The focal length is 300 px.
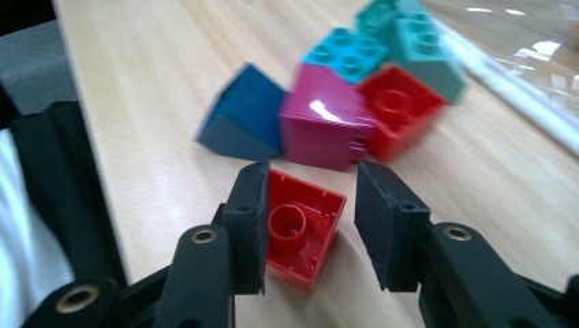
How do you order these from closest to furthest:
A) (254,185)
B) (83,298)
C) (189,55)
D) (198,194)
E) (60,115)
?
1. (83,298)
2. (254,185)
3. (198,194)
4. (189,55)
5. (60,115)

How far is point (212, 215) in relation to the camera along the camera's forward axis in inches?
4.93

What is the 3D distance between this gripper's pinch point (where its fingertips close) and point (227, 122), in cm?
4.1

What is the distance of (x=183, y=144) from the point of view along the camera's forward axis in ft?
0.49

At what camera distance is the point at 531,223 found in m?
0.12

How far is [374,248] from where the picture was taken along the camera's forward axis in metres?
0.08

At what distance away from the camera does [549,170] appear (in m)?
0.13

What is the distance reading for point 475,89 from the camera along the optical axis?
0.511 ft

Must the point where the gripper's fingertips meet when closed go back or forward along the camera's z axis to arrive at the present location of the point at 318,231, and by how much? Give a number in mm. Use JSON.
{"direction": "back", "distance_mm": 18}

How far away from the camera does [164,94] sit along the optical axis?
16.8 cm

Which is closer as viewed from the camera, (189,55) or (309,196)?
(309,196)

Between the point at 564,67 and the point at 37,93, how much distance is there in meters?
1.50

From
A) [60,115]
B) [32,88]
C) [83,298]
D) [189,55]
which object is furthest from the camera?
[32,88]

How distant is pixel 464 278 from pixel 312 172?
8.6 centimetres

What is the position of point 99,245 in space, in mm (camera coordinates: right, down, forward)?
(-110, 47, 171)

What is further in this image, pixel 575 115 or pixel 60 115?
pixel 60 115

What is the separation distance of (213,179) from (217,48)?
96 mm

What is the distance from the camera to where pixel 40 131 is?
0.22 meters

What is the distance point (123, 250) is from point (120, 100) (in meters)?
0.09

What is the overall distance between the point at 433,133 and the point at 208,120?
10.8 cm

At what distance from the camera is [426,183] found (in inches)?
5.06

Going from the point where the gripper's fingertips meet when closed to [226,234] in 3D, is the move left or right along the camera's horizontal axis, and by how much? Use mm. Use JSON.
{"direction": "left", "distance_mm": 23}

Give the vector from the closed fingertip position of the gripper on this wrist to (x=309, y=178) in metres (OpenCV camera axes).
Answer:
(0.000, 0.000, 0.021)

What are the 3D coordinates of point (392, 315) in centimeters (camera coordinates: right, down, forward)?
(3.6, 5.2, 10.3)

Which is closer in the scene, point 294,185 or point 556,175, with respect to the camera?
point 294,185

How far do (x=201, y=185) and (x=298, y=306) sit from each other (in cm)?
6.7

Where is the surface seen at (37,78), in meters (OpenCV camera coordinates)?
(-1.007, -0.342, 1.180)
